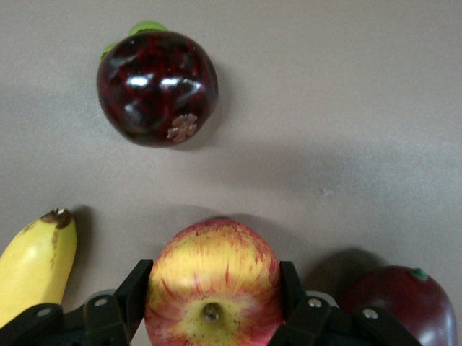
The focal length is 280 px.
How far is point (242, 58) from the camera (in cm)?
17.4
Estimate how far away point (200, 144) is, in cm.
18.0
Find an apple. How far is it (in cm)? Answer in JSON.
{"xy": [212, 283], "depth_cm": 12.1}
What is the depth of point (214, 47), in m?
0.174
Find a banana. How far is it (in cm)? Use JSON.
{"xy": [34, 272], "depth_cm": 15.6}
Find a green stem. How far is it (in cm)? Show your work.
Location: (148, 27)
Edges: (131, 29), (163, 24)
Size in the image = √((163 - 131)² + (29 - 24)²) = 32 px
Real size ≈ 1.6 cm
Distance from the camera = focal length × real size / size in the image = 280 × 1.6 / 32 = 14.0 cm
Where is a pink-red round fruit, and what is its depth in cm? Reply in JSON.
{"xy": [404, 304], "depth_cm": 14.4}
